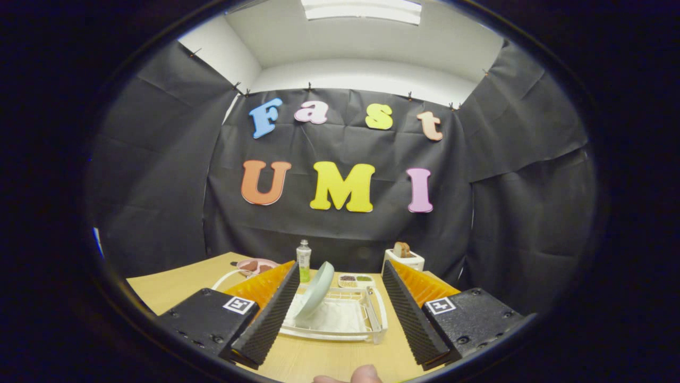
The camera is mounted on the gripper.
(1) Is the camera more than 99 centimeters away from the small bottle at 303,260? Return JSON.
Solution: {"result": false}
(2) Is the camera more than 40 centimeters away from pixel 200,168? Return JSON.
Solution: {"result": true}
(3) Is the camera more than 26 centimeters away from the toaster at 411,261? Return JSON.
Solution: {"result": true}
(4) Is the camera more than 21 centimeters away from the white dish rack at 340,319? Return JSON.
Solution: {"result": true}
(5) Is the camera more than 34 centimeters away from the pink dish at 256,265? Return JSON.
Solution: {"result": true}
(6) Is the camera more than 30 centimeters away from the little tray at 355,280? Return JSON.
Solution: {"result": true}
